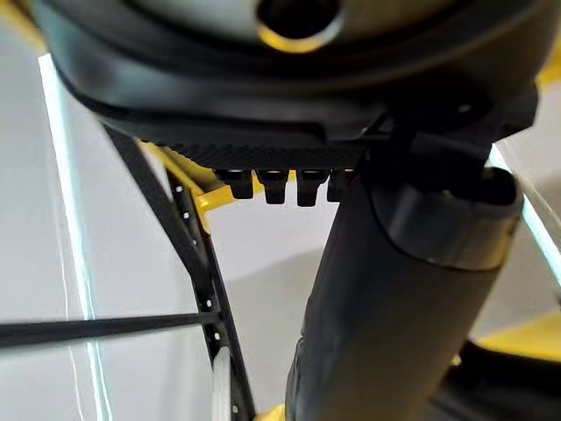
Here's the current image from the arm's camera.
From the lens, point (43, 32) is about 4 cm away.
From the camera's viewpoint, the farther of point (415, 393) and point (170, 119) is point (415, 393).
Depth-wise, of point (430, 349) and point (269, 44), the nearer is point (269, 44).
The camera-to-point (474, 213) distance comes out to 5 cm.
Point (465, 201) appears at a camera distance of 5 cm.
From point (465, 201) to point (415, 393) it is 7 cm.
